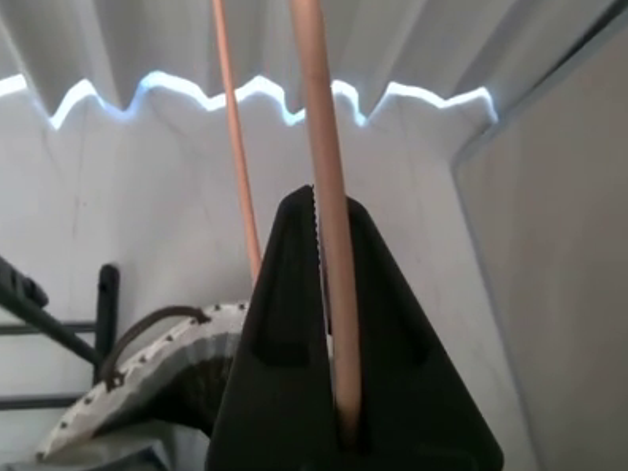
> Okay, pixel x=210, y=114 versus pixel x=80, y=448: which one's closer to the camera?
pixel x=80, y=448
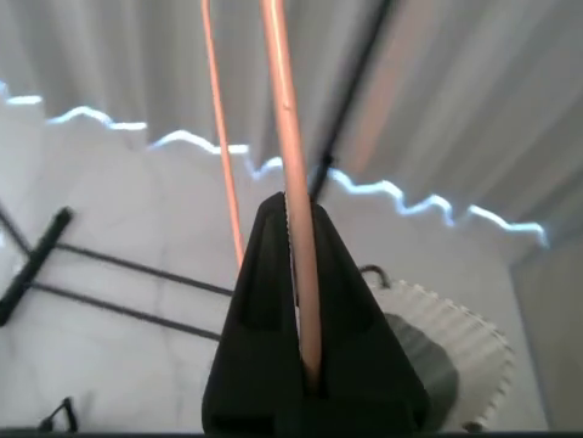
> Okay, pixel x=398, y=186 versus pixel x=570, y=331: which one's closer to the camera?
pixel x=570, y=331
